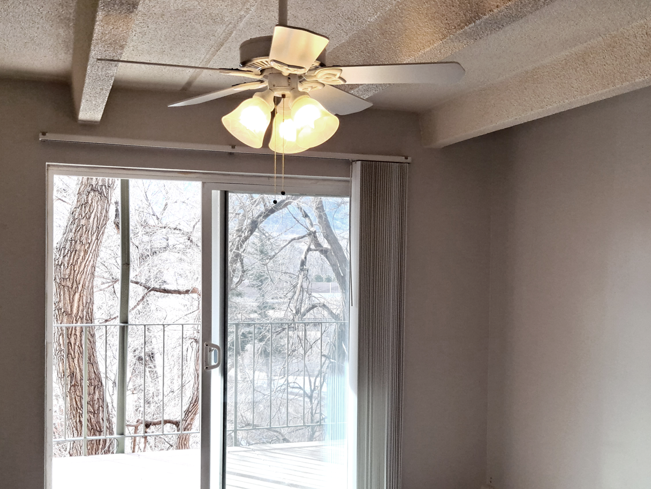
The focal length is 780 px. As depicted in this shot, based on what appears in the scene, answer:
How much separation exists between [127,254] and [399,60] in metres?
3.77

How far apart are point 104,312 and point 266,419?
8.08 ft

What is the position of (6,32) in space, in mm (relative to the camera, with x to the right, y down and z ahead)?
(-1235, -817, 3139)

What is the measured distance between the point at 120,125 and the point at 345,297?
155cm

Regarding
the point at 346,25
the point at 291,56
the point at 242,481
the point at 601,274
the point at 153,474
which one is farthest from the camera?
the point at 153,474

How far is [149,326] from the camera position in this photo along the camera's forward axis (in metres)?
6.09

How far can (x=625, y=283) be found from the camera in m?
3.55

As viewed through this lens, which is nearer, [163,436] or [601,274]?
[601,274]

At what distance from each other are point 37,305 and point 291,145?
2.06 m

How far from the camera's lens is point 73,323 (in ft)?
20.3

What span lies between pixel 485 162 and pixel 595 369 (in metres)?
1.48

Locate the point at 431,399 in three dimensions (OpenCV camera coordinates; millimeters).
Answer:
(630, 916, 4555)

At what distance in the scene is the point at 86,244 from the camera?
6419 mm

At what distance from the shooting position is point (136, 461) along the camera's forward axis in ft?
19.6

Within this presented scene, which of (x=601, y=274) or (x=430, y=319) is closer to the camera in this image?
(x=601, y=274)

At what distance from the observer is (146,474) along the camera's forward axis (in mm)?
5650

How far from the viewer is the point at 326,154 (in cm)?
436

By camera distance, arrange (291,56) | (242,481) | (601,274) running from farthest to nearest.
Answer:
(242,481) > (601,274) > (291,56)

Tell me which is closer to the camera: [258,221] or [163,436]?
[258,221]

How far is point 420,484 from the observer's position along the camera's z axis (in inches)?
178

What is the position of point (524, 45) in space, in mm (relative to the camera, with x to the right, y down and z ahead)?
(798, -795, 3148)

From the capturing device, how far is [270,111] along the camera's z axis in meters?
2.48

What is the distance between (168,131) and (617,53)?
7.44ft
